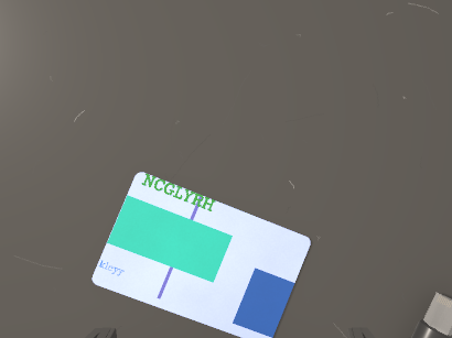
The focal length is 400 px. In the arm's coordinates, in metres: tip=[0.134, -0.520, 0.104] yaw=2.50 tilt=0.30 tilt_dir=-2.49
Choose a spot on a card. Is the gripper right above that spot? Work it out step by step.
Card: at (201, 259)
Spot straight below the gripper: (235, 249)
Gap right in the picture ≈ -0.016 m
Gap up in the picture ≈ -0.004 m
Picture right, in the arm's axes = (cos(yaw), sin(yaw)) = (cos(2.50), sin(2.50)) = (-0.801, 0.598)
Picture up, in the arm's axes = (-sin(yaw), cos(yaw)) = (-0.598, -0.801)
Move = gap right · picture right + gap up · picture up = -0.016 · (-0.801, 0.598) + (-0.004) · (-0.598, -0.801) = (0.015, -0.006) m
Goal = tip + move = (0.134, -0.520) + (0.015, -0.006) = (0.149, -0.526) m
Length of the move = √(0.015² + (-0.006)²) = 0.016 m
Lined up (within 0.02 m)? 0.016 < 0.02, so yes
